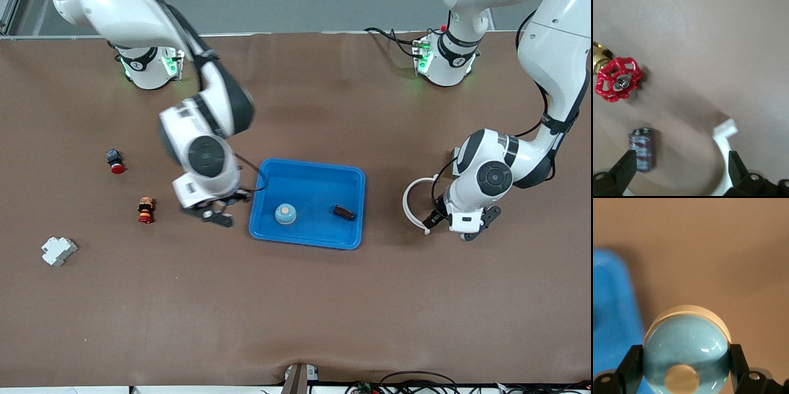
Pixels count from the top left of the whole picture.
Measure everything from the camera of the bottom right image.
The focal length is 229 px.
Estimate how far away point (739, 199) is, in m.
0.314
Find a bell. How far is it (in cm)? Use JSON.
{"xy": [682, 355], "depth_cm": 13.2}
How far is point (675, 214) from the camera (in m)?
0.305
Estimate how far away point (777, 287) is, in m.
0.356
